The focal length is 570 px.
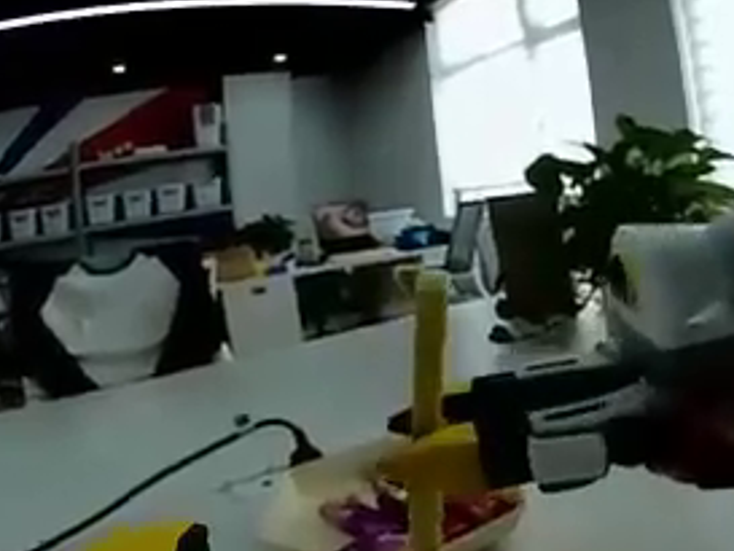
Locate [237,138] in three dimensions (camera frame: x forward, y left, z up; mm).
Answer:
(5100, 1241, 1260)

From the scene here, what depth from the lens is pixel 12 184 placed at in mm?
4364

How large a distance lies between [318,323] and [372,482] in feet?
11.777

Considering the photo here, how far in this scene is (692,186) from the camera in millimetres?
799

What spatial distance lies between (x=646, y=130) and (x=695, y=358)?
0.783 meters

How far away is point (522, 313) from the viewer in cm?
108.4

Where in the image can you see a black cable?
(76, 530)

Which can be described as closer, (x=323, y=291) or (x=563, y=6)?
(x=563, y=6)

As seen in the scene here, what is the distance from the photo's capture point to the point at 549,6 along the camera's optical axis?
119.84 inches

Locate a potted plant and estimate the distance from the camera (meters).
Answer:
(619, 178), 0.841 meters

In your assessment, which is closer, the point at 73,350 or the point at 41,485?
the point at 41,485

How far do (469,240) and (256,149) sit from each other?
3.037m

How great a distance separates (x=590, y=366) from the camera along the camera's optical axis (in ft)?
0.841

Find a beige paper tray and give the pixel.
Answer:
(321, 549)

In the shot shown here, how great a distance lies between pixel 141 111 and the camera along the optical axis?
16.059ft

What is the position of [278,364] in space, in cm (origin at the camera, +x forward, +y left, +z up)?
(102.6, 16.7, -16.1)

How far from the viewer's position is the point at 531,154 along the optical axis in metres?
3.437

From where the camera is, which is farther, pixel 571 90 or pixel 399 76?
pixel 399 76

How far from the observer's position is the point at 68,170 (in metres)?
4.582

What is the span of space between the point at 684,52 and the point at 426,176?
8.418 feet
